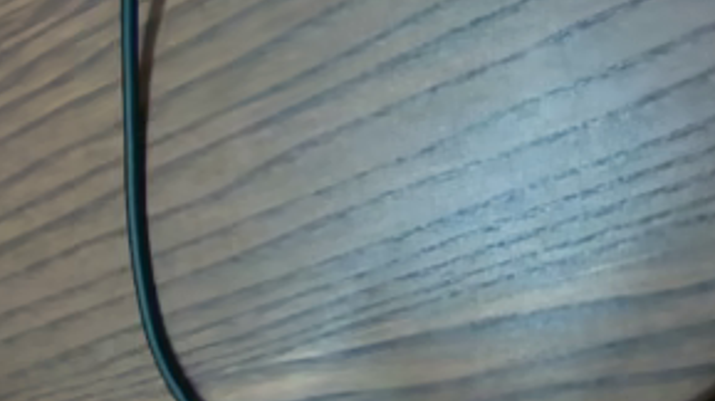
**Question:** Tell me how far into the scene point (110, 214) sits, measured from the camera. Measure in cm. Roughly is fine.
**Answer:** Roughly 22 centimeters from the viewpoint.

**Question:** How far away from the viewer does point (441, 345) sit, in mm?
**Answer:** Somewhere near 193 millimeters.

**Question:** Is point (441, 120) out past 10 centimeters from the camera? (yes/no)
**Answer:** Yes

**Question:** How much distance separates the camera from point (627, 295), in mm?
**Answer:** Point (627, 295) sits about 182 millimeters away.

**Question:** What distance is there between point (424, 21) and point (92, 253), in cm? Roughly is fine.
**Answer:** The distance is about 11 centimeters.

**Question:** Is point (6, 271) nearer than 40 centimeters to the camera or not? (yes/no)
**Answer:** Yes

